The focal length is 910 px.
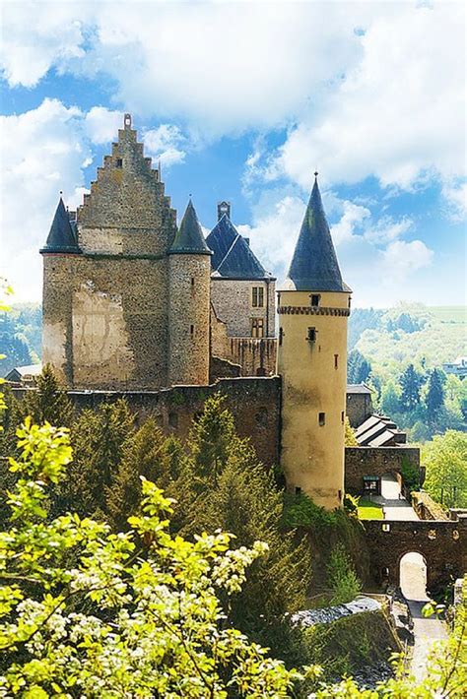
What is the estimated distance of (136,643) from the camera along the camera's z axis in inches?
472

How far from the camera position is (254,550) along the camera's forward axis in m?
12.4

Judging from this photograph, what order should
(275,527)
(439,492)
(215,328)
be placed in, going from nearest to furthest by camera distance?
1. (275,527)
2. (215,328)
3. (439,492)

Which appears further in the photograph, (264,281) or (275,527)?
(264,281)

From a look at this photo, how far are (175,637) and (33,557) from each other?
218 centimetres

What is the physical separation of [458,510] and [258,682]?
120 ft

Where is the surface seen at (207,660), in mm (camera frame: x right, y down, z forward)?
(-320, 3807, 11086)

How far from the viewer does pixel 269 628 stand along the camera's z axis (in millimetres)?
25453

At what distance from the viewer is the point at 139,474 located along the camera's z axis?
94.5ft

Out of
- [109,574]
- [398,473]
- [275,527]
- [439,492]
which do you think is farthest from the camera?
[439,492]

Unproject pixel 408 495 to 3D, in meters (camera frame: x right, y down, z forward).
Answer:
(10.36, 8.67, 53.62)

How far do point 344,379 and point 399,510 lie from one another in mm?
13235

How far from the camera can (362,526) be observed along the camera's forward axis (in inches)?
1660

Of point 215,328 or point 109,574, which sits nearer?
point 109,574

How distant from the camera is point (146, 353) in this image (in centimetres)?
4391

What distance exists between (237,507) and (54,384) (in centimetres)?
1046

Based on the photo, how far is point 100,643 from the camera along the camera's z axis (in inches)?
471

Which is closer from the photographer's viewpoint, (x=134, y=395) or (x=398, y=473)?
(x=134, y=395)

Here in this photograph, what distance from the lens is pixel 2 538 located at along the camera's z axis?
10281 mm

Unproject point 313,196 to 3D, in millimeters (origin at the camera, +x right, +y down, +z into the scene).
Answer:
(3660, -6983, 41250)

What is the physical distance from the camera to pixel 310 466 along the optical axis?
39531 millimetres

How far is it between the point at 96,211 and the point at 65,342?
6547 millimetres

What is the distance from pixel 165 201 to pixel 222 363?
8.47m
